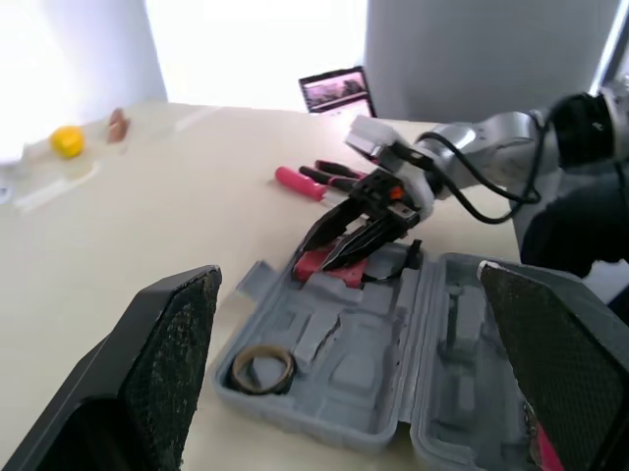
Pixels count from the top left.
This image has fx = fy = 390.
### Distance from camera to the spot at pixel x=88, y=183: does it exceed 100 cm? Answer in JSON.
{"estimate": false}

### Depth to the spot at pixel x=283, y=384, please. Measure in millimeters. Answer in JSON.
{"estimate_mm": 235}

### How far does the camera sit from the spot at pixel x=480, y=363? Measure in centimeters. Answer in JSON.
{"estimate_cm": 26.0}

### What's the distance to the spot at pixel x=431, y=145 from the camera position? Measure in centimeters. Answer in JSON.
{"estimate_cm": 33.6}

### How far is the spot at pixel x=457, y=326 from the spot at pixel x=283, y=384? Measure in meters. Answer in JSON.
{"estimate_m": 0.133}

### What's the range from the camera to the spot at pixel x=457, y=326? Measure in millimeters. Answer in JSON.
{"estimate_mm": 281}

